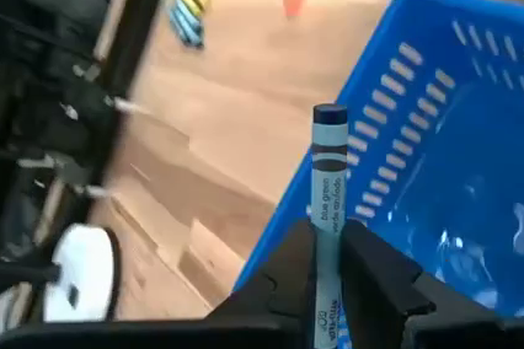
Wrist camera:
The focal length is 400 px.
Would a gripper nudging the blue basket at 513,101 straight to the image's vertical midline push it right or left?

left

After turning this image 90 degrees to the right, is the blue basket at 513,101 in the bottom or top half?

bottom

